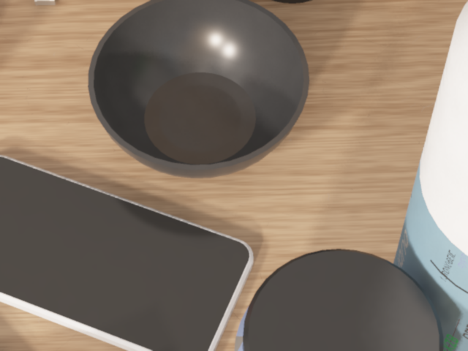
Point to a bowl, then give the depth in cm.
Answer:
(198,85), 66.7 cm

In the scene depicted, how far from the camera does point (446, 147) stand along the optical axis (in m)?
0.414

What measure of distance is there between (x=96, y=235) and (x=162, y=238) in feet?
0.114

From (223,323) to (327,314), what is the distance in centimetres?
13.4

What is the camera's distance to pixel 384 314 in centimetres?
46.1

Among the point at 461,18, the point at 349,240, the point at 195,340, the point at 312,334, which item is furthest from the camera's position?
the point at 349,240

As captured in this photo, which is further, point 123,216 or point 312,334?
point 123,216

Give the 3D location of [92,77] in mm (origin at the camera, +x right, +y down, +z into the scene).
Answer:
(-75, -51, 621)

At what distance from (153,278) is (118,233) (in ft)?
0.106

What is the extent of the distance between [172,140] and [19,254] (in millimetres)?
106

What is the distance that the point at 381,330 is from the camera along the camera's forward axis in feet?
1.500

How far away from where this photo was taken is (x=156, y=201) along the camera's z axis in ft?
2.073

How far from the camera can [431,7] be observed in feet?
2.307

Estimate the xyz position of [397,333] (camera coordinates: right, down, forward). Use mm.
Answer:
(63, 61, 457)

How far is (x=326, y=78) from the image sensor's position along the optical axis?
26.59 inches

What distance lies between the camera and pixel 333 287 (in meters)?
0.467

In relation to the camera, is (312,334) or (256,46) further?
(256,46)

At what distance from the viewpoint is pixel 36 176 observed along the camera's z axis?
63.0 centimetres
